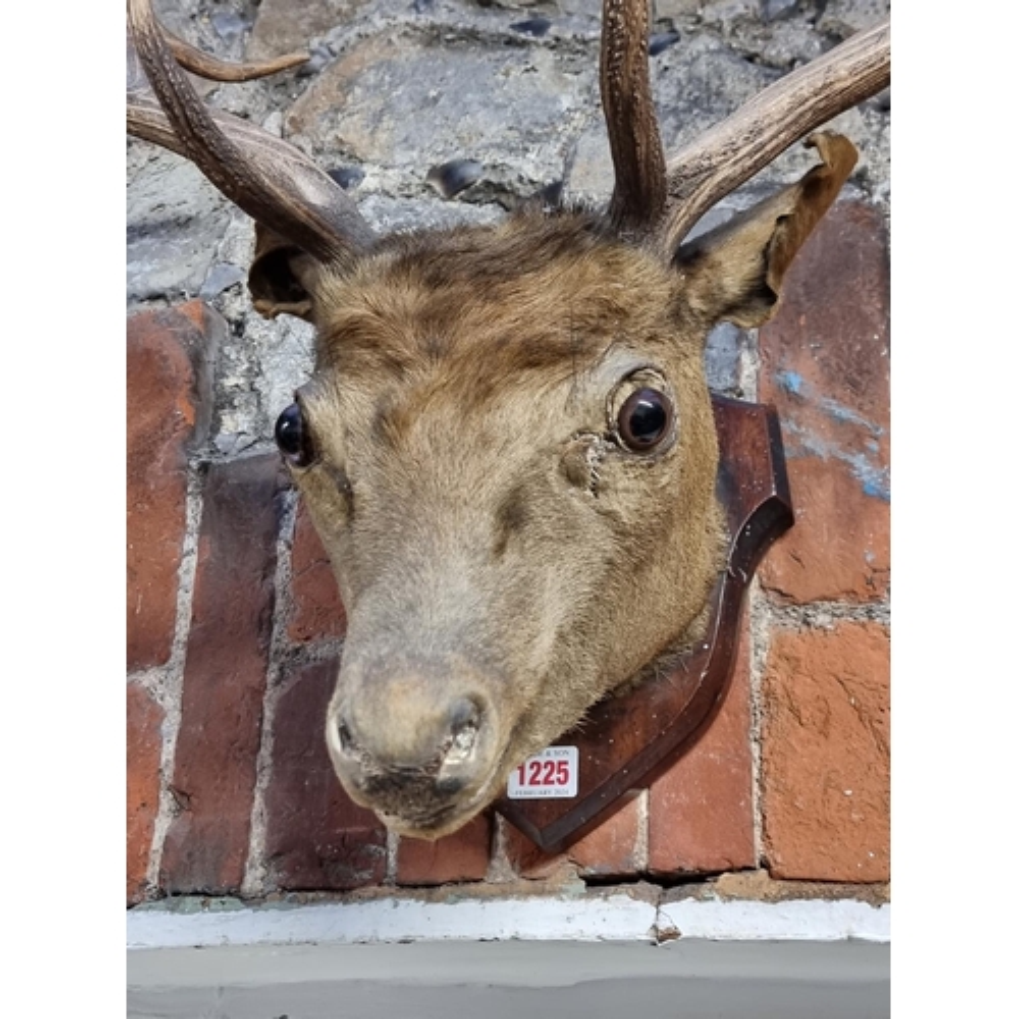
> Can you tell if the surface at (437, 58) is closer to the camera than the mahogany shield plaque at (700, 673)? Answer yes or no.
no
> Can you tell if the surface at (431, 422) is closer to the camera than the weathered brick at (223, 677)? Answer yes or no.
yes
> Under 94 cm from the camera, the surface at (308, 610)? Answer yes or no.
no
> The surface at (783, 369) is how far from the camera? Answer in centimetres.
118.1 cm
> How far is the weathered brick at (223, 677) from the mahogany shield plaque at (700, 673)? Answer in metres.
0.250 m
